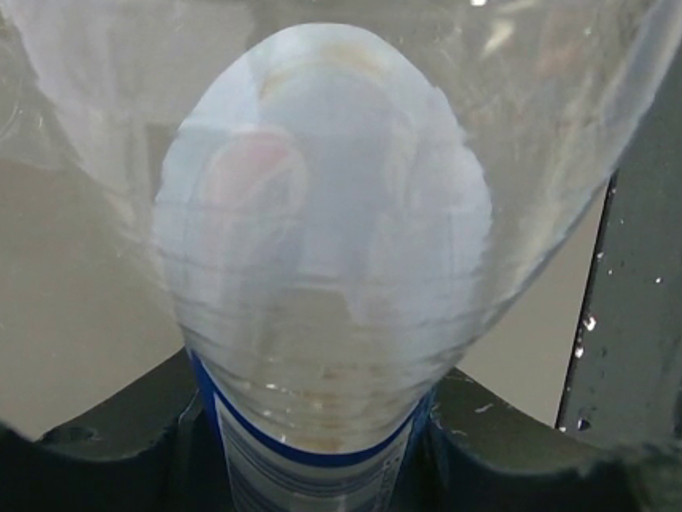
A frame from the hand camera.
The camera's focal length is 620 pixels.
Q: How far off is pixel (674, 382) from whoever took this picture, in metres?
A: 0.350 m
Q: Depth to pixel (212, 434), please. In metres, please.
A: 0.083 m
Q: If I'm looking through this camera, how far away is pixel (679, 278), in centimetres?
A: 35.0 cm
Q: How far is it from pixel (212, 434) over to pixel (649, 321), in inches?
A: 12.9 in
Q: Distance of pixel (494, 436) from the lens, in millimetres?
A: 78 mm
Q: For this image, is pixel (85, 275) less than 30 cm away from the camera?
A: No
